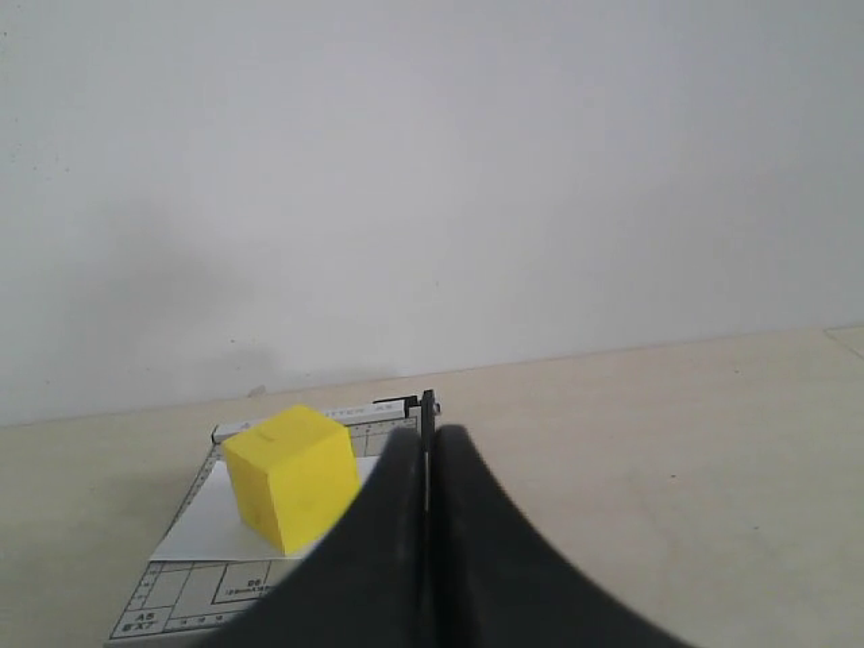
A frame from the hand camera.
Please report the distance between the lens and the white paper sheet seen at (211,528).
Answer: approximately 45.6 cm
